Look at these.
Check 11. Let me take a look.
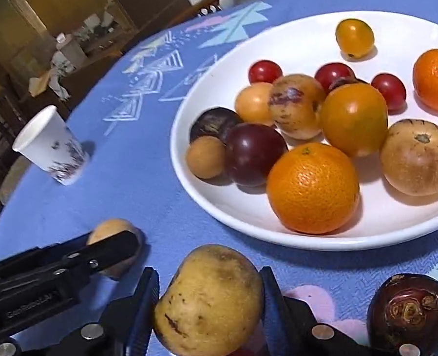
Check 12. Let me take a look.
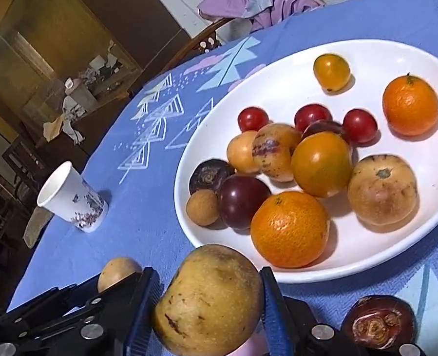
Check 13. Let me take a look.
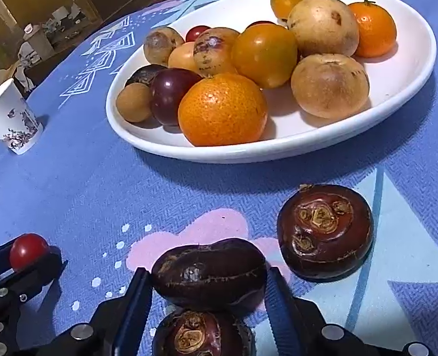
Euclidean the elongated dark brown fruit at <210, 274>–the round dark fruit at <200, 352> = 3.0 cm
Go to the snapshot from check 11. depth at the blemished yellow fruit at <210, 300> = 9.2 cm
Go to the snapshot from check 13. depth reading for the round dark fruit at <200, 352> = 9.7 cm
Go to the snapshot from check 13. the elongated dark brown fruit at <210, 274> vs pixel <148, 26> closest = the elongated dark brown fruit at <210, 274>
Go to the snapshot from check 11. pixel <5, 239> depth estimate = 33.6 cm
